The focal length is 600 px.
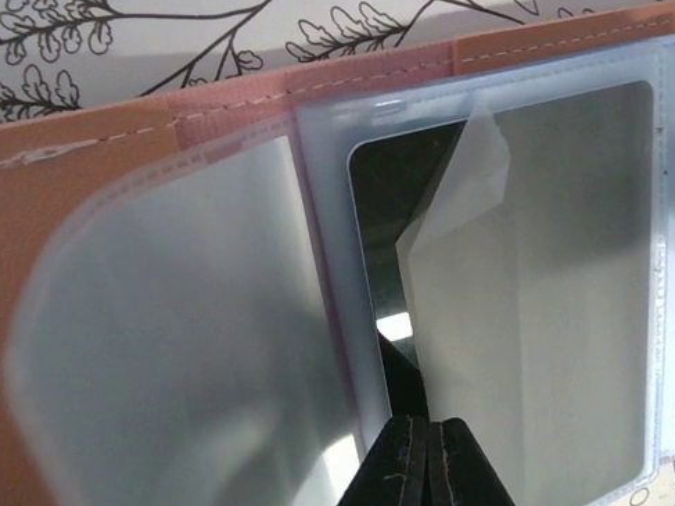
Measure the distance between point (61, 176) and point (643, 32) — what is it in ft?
0.320

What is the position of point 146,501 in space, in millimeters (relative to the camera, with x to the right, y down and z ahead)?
(-29, 38, 98)

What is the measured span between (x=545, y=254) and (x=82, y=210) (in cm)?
7.5

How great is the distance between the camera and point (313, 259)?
0.307ft

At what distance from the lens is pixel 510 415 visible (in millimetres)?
110

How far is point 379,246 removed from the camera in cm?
9.5

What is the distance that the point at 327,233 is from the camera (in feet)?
0.303

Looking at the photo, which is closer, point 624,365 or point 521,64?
point 521,64

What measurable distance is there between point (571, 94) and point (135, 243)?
2.88 inches

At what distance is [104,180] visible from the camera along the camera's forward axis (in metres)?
0.081

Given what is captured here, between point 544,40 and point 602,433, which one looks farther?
point 602,433

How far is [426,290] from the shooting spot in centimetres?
10.0

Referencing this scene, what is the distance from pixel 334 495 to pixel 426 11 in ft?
0.277

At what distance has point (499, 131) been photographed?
96mm

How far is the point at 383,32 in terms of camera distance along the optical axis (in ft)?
0.294

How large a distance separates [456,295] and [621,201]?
0.129 feet

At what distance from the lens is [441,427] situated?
8.6 cm

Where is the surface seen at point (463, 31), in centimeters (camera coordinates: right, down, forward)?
(2.0, -3.6, 9.3)

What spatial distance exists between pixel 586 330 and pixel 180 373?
0.075 meters

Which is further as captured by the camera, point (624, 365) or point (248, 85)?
point (624, 365)

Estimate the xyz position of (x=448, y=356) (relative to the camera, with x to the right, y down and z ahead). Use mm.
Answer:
(20, 18, 104)
